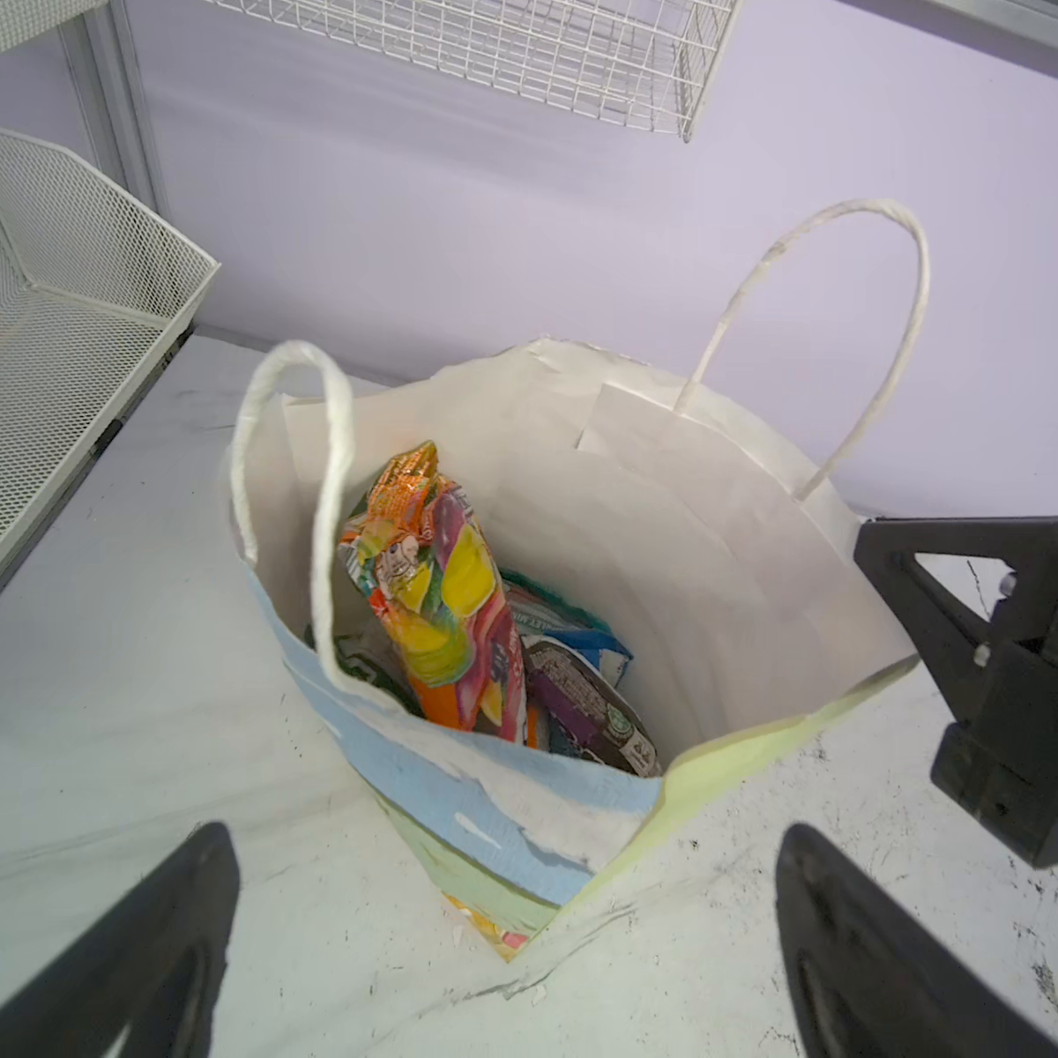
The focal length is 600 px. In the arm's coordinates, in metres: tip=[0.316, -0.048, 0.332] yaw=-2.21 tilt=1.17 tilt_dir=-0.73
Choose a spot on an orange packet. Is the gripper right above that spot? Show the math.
Orange packet: at (443, 587)
Where the gripper would land: (387, 1002)
Error right in the picture ≈ -0.004 m
Error up in the picture ≈ 0.119 m
Picture right, in the arm's axes = (cos(yaw), sin(yaw)) = (cos(-2.21), sin(-2.21)) = (-0.597, -0.803)
Picture up, in the arm's axes = (-sin(yaw), cos(yaw)) = (0.803, -0.597)
Move = error right * picture right + error up * picture up = -0.004 * (-0.597, -0.803) + 0.119 * (0.803, -0.597) = (0.098, -0.068) m
Target = tip + move = (0.316, -0.048) + (0.098, -0.068) = (0.414, -0.116) m
Distance to move = sqrt(0.098^2 + (-0.068)^2) = 0.119 m
Lined up (within 0.02 m)? 0.119 >= 0.02, so no
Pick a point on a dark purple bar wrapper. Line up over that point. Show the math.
Dark purple bar wrapper: at (584, 706)
Where the gripper would land: (387, 1002)
Error right in the picture ≈ 0.085 m
Error up in the picture ≈ 0.114 m
Picture right, in the arm's axes = (cos(yaw), sin(yaw)) = (cos(-2.21), sin(-2.21)) = (-0.597, -0.803)
Picture up, in the arm's axes = (-sin(yaw), cos(yaw)) = (0.803, -0.597)
Move = error right * picture right + error up * picture up = 0.085 * (-0.597, -0.803) + 0.114 * (0.803, -0.597) = (0.041, -0.136) m
Target = tip + move = (0.316, -0.048) + (0.041, -0.136) = (0.357, -0.184) m
Distance to move = sqrt(0.041^2 + (-0.136)^2) = 0.142 m
Lined up to begin with (within 0.02 m)? 0.142 >= 0.02, so no
